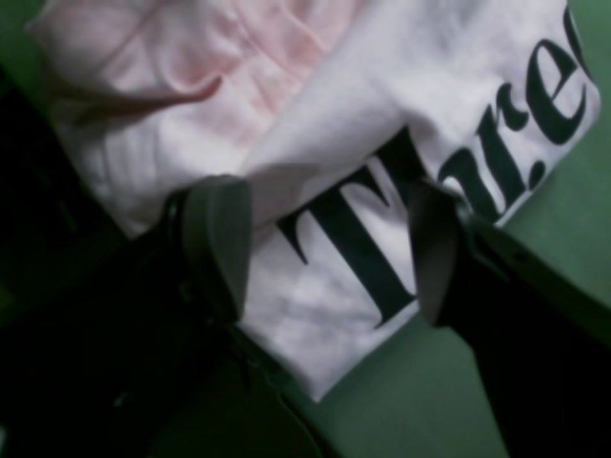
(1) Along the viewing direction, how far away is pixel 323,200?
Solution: About 15.7 centimetres
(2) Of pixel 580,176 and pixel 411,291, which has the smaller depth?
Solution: Pixel 411,291
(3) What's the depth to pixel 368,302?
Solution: About 17.0 centimetres
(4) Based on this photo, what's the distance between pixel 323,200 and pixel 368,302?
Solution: About 5.6 centimetres
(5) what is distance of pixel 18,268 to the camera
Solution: About 101.4 centimetres
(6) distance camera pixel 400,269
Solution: About 16.5 centimetres
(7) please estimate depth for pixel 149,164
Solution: About 14.5 centimetres
